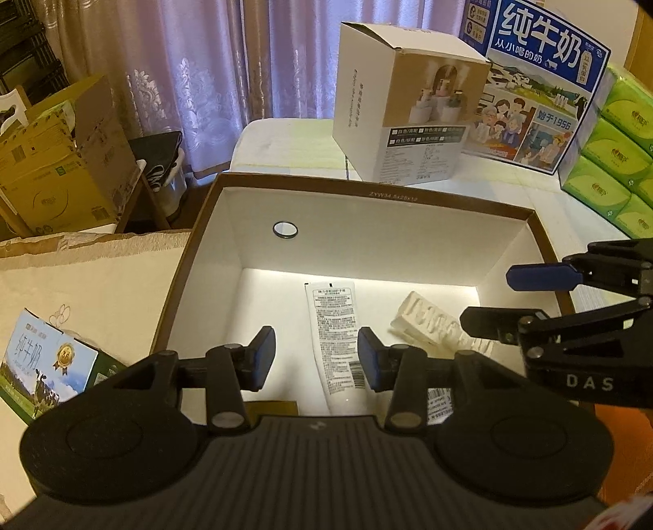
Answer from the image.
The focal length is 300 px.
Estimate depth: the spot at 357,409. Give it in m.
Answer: Its depth is about 0.199 m.
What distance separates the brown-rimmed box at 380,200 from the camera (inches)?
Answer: It's about 8.1 in away.
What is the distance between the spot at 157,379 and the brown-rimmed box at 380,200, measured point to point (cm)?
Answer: Around 17.6 cm, point to point.
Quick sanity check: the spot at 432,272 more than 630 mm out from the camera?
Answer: No.
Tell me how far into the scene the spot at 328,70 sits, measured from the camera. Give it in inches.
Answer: Roughly 43.3 in from the viewpoint.
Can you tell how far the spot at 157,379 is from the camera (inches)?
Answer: About 2.9 in.
